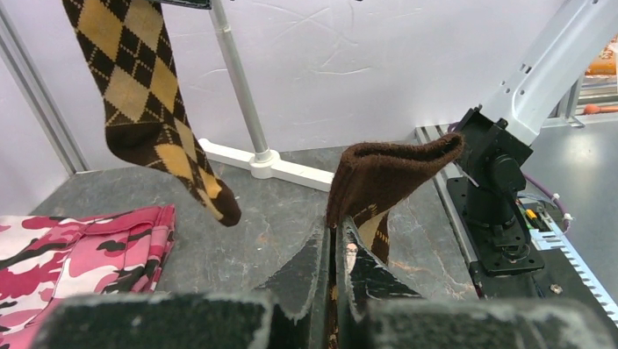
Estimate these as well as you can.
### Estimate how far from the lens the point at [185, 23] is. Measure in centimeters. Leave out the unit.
69.1

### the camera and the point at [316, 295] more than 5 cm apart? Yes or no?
Yes.

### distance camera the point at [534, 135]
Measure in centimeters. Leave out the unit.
39.9

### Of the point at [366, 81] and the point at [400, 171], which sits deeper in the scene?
point at [366, 81]

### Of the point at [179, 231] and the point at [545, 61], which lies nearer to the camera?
point at [545, 61]

